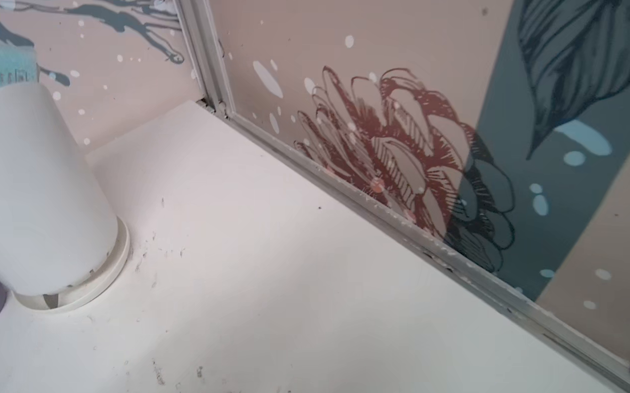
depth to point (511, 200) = 29.6cm
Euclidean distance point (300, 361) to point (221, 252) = 12.8cm
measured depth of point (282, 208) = 35.8cm
